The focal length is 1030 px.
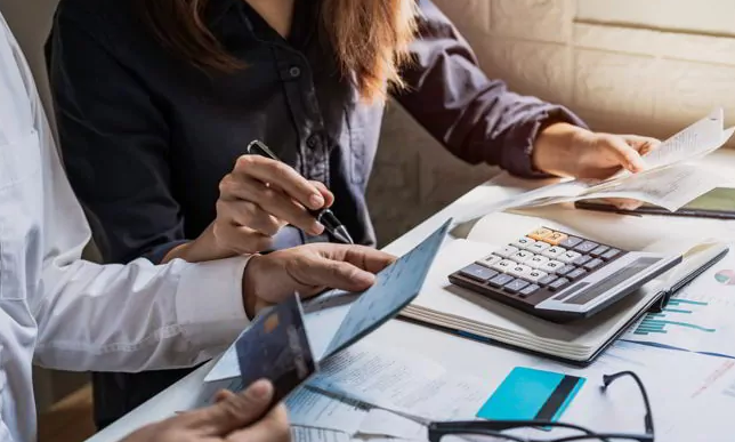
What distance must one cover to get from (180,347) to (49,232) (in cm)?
18

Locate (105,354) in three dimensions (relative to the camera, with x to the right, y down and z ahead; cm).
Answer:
(-26, 13, 101)

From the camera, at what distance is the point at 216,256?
108cm

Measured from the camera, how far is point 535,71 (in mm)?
1544

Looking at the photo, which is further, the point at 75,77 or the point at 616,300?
the point at 75,77

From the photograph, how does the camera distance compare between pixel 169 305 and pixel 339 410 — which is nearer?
pixel 339 410

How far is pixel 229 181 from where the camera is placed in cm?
102

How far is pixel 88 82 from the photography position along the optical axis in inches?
46.7

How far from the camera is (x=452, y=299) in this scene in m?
0.99

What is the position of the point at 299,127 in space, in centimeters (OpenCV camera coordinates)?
(-9, -12, 129)

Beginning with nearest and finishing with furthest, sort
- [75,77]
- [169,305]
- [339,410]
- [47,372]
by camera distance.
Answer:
[339,410], [169,305], [75,77], [47,372]

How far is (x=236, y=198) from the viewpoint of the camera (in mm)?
1024

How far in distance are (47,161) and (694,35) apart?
0.88m

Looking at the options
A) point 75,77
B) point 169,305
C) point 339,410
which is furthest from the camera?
point 75,77

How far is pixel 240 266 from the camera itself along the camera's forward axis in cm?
103

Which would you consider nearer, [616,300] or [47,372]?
[616,300]

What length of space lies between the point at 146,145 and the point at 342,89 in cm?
28

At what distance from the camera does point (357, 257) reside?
3.42ft

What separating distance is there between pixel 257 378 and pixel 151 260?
0.42m

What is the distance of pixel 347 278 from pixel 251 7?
1.49 feet

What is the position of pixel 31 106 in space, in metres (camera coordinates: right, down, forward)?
(-0.34, -0.11, 1.03)

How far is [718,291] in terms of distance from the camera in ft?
3.36

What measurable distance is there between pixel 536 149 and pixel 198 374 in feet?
2.04
